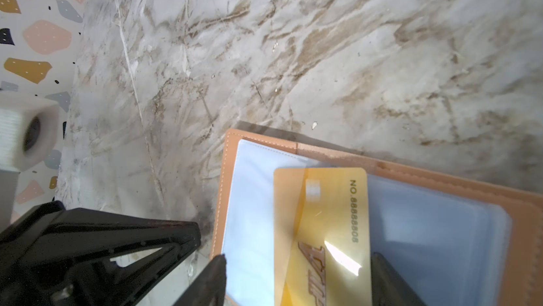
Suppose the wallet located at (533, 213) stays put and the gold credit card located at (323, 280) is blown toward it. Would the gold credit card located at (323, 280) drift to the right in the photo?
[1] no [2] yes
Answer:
[2]
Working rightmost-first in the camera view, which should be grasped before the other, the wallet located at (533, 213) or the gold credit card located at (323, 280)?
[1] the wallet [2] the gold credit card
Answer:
[1]
